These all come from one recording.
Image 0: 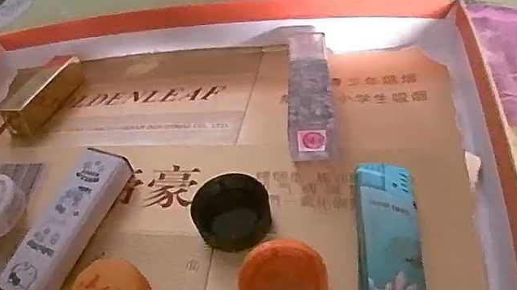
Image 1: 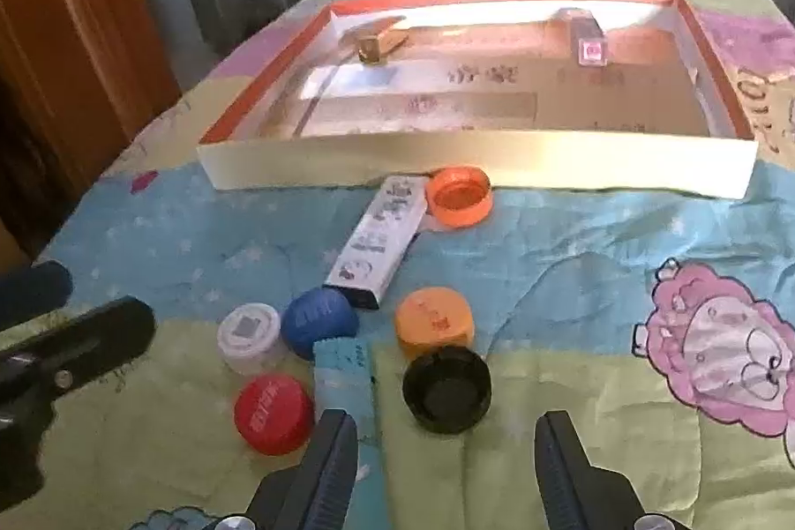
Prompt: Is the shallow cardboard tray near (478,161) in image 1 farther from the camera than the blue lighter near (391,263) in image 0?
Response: Yes

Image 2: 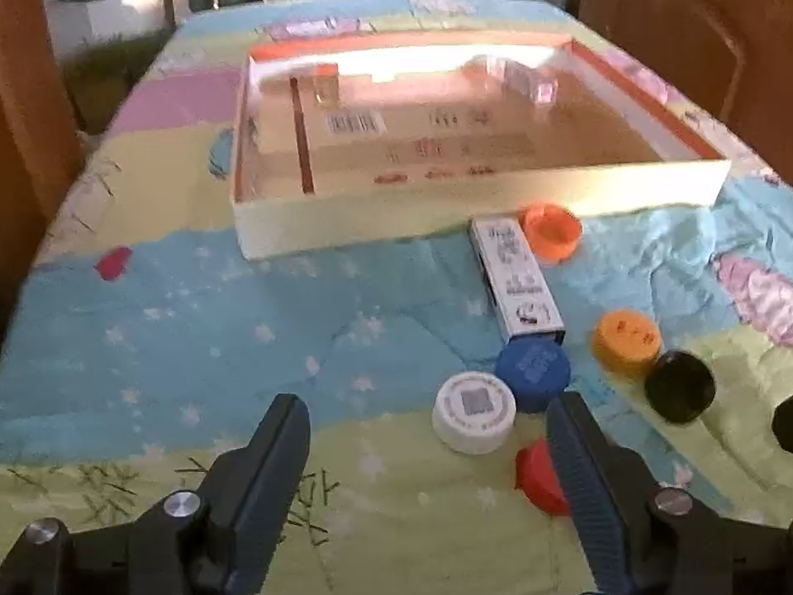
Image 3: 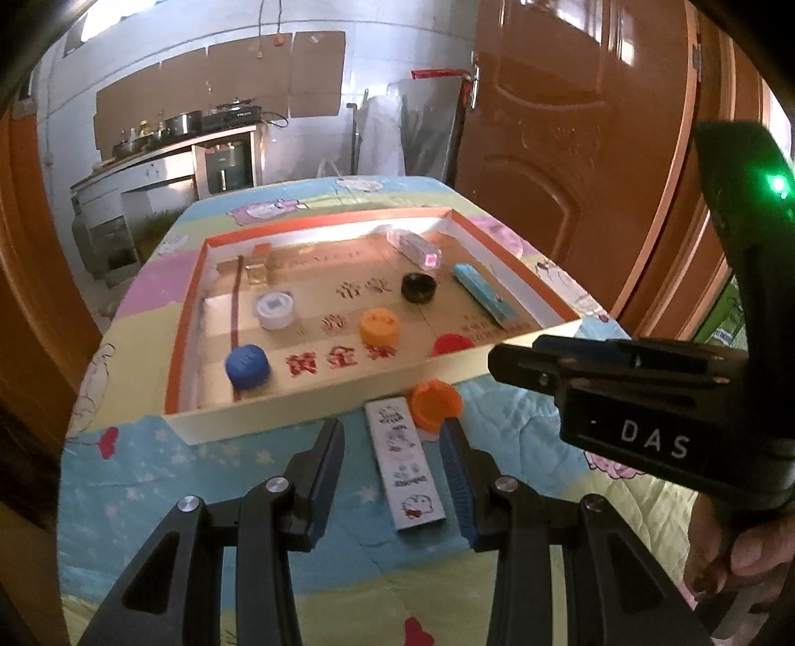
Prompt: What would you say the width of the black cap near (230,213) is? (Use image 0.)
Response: Approx. 3.0 cm

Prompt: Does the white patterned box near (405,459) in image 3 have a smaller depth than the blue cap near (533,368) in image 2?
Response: Yes

